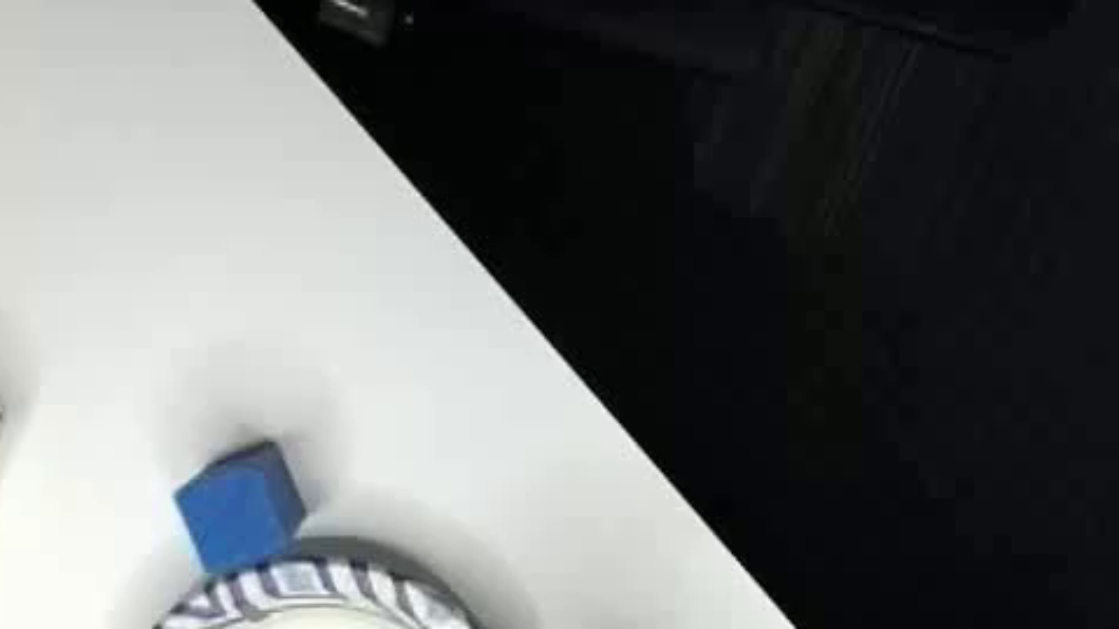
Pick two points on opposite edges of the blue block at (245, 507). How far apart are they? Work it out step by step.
Real size ≈ 3.9 cm
Edge pixels: (186, 530), (296, 489)
Size in pixels = √((296 - 186)² + (530 - 489)²) = 117 px
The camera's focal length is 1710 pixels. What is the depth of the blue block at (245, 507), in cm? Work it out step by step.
Distance = focal length · real size / size in pixels = 1710 · 3.9 / 117 = 57.0 cm
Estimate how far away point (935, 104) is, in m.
1.430
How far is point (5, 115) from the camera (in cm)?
60.9
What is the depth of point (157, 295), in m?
0.623
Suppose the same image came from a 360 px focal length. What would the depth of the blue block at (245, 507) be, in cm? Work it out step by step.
Distance = focal length · real size / size in pixels = 360 · 3.9 / 117 = 12.0 cm
